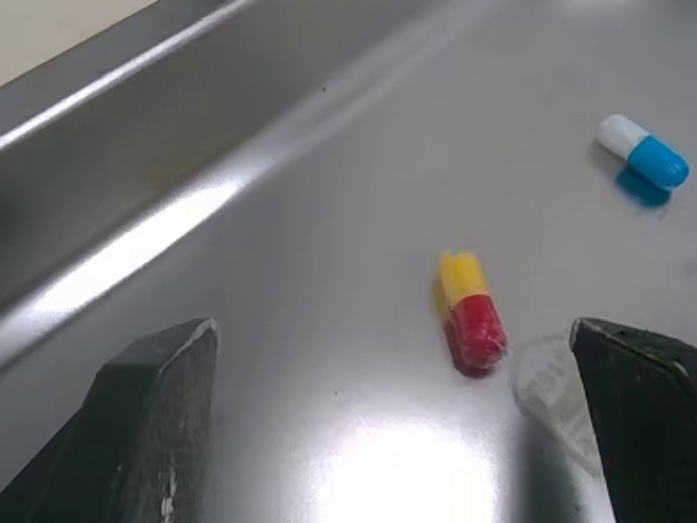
the point at (676, 181) minus the point at (566, 410) depth	2.6 cm
the point at (515, 91) minus the point at (100, 112) depth	4.1 cm
the point at (522, 162) minus the point at (107, 220) depth	2.5 cm
the point at (183, 176) distance to camera	12.9 cm
